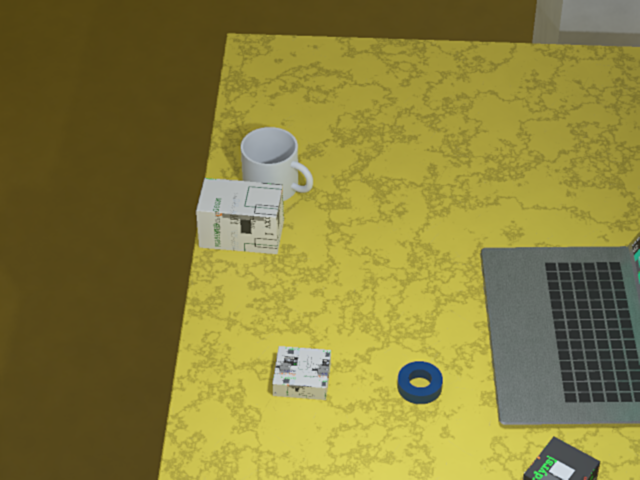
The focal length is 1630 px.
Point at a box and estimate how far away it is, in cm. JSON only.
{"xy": [302, 373], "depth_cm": 223.7}
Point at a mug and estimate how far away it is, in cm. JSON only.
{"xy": [273, 160], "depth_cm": 256.1}
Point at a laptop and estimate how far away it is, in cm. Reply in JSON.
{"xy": [564, 334], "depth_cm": 230.4}
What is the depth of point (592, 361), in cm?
226.9
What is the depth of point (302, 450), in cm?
217.9
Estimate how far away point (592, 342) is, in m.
2.29
